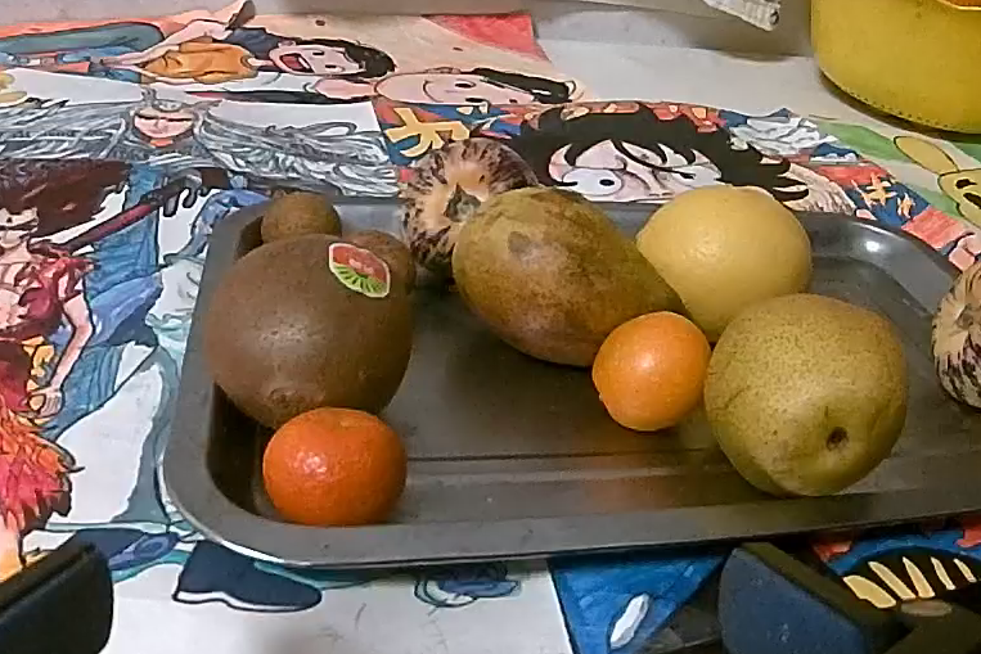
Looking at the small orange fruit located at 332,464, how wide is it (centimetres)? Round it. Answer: 3 centimetres.
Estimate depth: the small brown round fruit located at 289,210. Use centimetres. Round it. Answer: 35 centimetres.
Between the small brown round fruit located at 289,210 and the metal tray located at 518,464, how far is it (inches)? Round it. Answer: 6 inches.
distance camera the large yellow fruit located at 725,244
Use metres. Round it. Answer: 0.30 metres.
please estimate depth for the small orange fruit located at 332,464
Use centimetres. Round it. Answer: 22 centimetres.
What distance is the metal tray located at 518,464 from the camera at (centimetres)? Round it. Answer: 26 centimetres.
